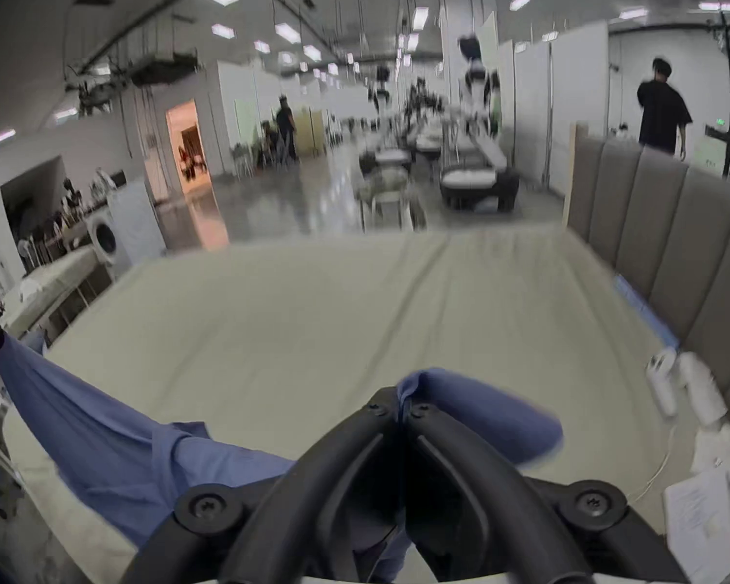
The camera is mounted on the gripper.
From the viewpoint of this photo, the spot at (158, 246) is 2.51 m away.
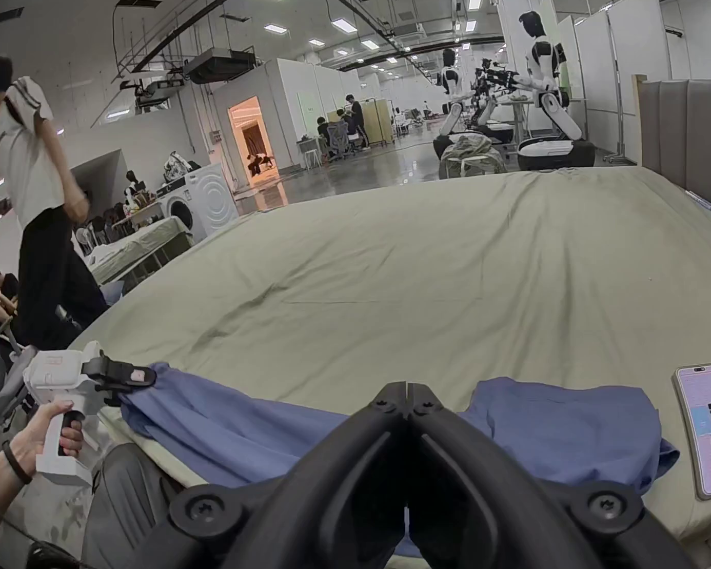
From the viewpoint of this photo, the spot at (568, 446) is 0.17 m away.
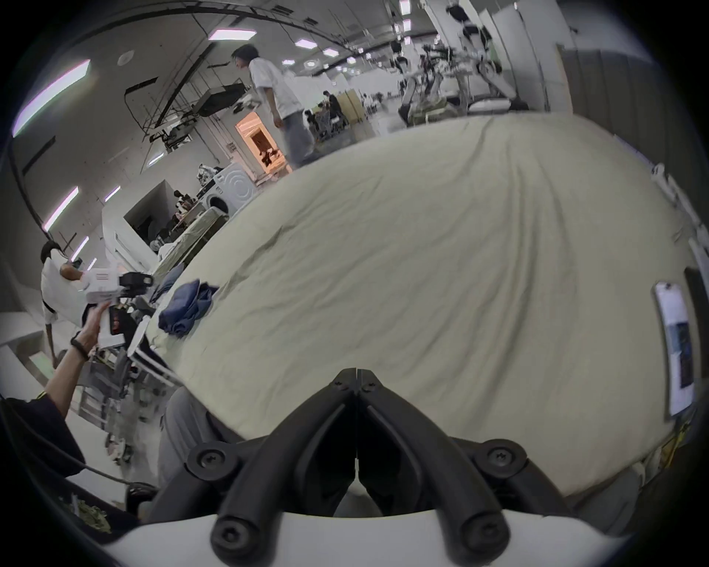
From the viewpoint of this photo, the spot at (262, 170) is 6.86 m away.
